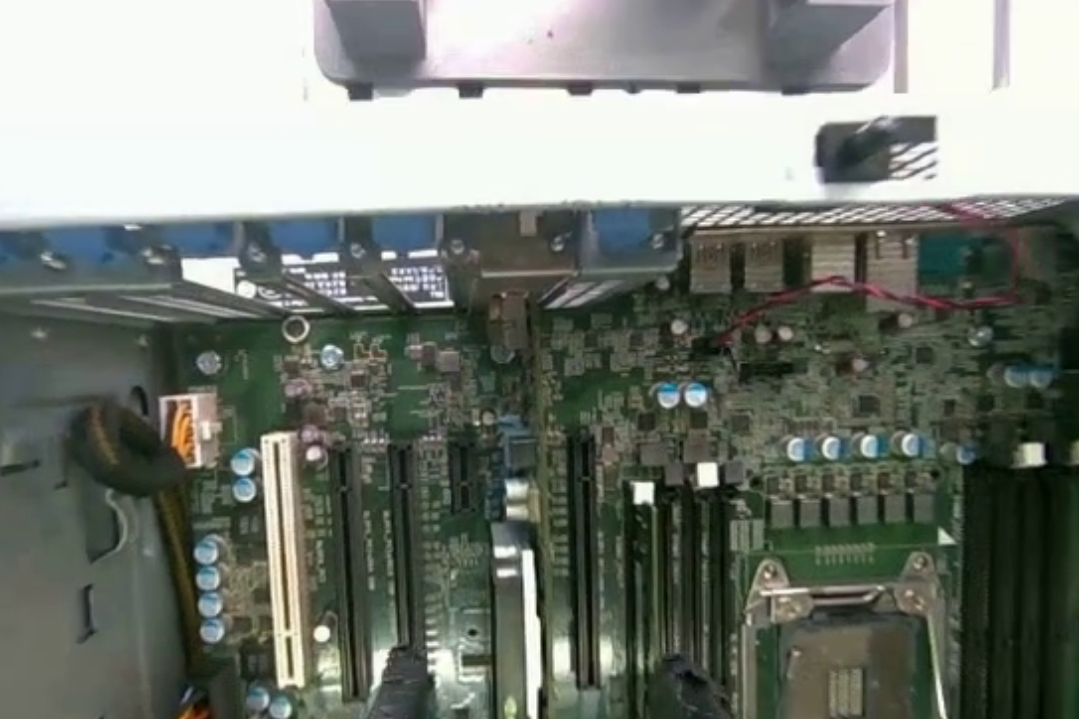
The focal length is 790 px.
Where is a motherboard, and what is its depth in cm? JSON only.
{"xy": [708, 465], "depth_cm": 25.9}
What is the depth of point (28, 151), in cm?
11.5
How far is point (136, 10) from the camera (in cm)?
27.9
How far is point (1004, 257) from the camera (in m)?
0.270
